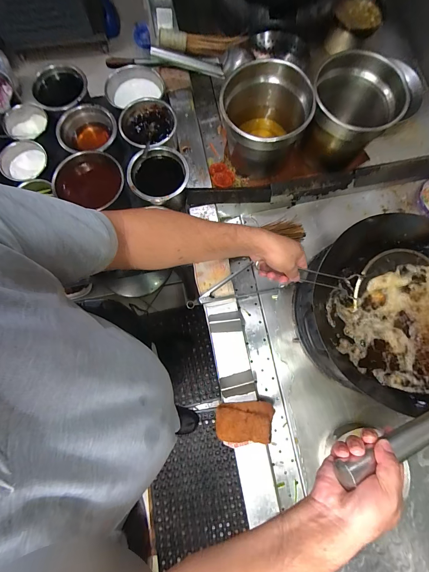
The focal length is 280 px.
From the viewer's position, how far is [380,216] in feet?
2.211

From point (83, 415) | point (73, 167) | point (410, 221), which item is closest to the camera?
point (83, 415)

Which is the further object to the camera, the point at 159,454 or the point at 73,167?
the point at 73,167

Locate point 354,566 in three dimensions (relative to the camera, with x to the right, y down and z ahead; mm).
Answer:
(339, 681, 683)

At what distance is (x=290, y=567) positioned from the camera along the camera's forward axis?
0.296 meters

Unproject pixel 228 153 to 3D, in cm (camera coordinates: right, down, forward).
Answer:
(4.5, -41.8, 88.9)

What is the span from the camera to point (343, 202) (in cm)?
87.2

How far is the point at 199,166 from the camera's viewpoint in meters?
0.861

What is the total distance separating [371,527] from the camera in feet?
0.982

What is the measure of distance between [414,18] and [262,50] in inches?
24.91

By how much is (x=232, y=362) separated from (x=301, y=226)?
43.0 centimetres

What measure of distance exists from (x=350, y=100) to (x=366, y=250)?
45.9cm

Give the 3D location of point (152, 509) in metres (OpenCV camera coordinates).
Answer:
(-0.296, 1.072, 1.347)

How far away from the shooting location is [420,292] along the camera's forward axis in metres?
0.687

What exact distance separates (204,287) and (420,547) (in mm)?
822

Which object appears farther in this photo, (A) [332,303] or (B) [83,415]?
(A) [332,303]

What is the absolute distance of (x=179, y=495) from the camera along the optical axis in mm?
1345

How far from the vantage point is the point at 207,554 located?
328 mm

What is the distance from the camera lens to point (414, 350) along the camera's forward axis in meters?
0.652

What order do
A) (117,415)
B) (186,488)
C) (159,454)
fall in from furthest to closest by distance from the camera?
(186,488) → (159,454) → (117,415)

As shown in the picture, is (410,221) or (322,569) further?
(410,221)

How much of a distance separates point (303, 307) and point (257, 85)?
61.5 cm

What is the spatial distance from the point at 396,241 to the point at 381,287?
0.120m
